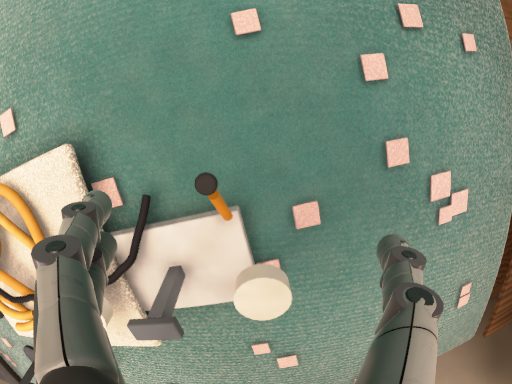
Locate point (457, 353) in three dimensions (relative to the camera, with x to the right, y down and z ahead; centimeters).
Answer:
(138.1, 110.7, 119.1)

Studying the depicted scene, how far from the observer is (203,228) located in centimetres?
27.7

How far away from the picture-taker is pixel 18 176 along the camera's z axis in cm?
23.3

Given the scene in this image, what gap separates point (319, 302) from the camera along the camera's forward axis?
337mm

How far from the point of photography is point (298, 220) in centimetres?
28.9

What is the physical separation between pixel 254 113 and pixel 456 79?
0.261 meters

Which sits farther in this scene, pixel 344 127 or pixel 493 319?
pixel 493 319

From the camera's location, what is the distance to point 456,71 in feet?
0.787

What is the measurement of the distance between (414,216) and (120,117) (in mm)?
374

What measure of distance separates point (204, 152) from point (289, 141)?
3.50 inches

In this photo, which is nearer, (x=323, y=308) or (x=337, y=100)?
(x=337, y=100)

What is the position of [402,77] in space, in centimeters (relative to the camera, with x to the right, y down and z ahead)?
(16.4, -12.8, 24.5)

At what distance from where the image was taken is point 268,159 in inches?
10.76

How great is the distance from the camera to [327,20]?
227 mm

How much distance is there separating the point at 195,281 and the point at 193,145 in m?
0.159

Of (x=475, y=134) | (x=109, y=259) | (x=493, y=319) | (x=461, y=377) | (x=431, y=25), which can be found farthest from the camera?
(x=461, y=377)

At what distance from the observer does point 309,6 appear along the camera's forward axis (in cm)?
22.2

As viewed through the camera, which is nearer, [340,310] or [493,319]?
[340,310]

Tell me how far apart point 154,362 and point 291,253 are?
33.1 cm

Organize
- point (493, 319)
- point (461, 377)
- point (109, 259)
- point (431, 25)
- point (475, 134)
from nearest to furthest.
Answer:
point (109, 259), point (431, 25), point (475, 134), point (493, 319), point (461, 377)

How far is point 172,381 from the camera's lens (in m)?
0.402

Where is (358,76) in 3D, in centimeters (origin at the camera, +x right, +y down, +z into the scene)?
(10.8, -12.2, 24.6)

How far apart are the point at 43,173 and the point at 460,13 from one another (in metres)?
0.553
